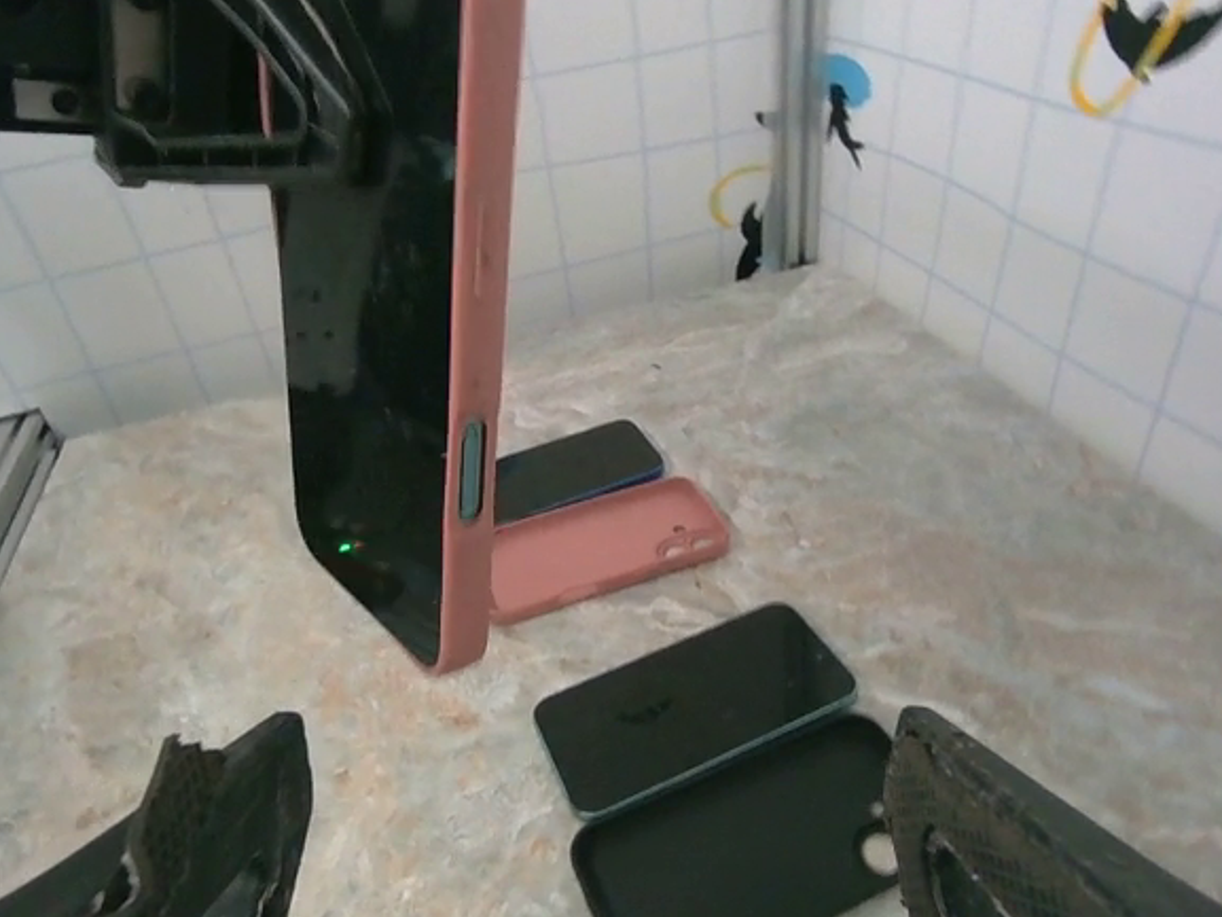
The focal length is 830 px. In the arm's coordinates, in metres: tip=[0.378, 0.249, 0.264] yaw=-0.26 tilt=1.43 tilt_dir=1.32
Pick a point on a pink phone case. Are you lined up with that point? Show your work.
Pink phone case: at (477, 259)
Going straight down, the gripper lands: below the picture
Gap right in the picture ~ -0.016 m
Gap up in the picture ~ 0.071 m
Picture right, in the arm's axes = (cos(yaw), sin(yaw)) = (cos(-0.26), sin(-0.26)) = (0.966, -0.257)
Picture up, in the arm's axes = (-sin(yaw), cos(yaw)) = (0.257, 0.966)
Move = gap right * picture right + gap up * picture up = -0.016 * (0.966, -0.257) + 0.071 * (0.257, 0.966) = (0.003, 0.073) m
Goal = tip + move = (0.378, 0.249) + (0.003, 0.073) = (0.381, 0.322) m
Distance to move = sqrt(0.003**2 + 0.073**2) = 0.073 m
Lined up (within 0.02 m)? 0.073 >= 0.02, so no
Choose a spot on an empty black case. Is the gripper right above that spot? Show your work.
Empty black case: at (746, 858)
Going straight down, the gripper lands: below the picture
Gap right in the picture ~ 0.034 m
Gap up in the picture ~ 0.126 m
Picture right, in the arm's axes = (cos(yaw), sin(yaw)) = (cos(-0.26), sin(-0.26)) = (0.966, -0.257)
Picture up, in the arm's axes = (-sin(yaw), cos(yaw)) = (0.257, 0.966)
Move = gap right * picture right + gap up * picture up = 0.034 * (0.966, -0.257) + 0.126 * (0.257, 0.966) = (0.065, 0.113) m
Goal = tip + move = (0.378, 0.249) + (0.065, 0.113) = (0.443, 0.362) m
Distance to move = sqrt(0.065**2 + 0.113**2) = 0.130 m
Lined up (within 0.02 m)? 0.130 >= 0.02, so no
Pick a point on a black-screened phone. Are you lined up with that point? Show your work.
Black-screened phone: at (699, 706)
Going straight down, the gripper lands: below the picture
Gap right in the picture ~ 0.023 m
Gap up in the picture ~ 0.199 m
Picture right, in the arm's axes = (cos(yaw), sin(yaw)) = (cos(-0.26), sin(-0.26)) = (0.966, -0.257)
Picture up, in the arm's axes = (-sin(yaw), cos(yaw)) = (0.257, 0.966)
Move = gap right * picture right + gap up * picture up = 0.023 * (0.966, -0.257) + 0.199 * (0.257, 0.966) = (0.073, 0.186) m
Goal = tip + move = (0.378, 0.249) + (0.073, 0.186) = (0.451, 0.435) m
Distance to move = sqrt(0.073**2 + 0.186**2) = 0.200 m
Lined up (within 0.02 m)? 0.200 >= 0.02, so no
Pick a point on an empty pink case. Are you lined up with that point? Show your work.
Empty pink case: at (598, 558)
Going straight down, the gripper lands: below the picture
Gap right in the picture ~ -0.026 m
Gap up in the picture ~ 0.312 m
Picture right, in the arm's axes = (cos(yaw), sin(yaw)) = (cos(-0.26), sin(-0.26)) = (0.966, -0.257)
Picture up, in the arm's axes = (-sin(yaw), cos(yaw)) = (0.257, 0.966)
Move = gap right * picture right + gap up * picture up = -0.026 * (0.966, -0.257) + 0.312 * (0.257, 0.966) = (0.055, 0.308) m
Goal = tip + move = (0.378, 0.249) + (0.055, 0.308) = (0.433, 0.557) m
Distance to move = sqrt(0.055**2 + 0.308**2) = 0.313 m
Lined up (within 0.02 m)? 0.313 >= 0.02, so no
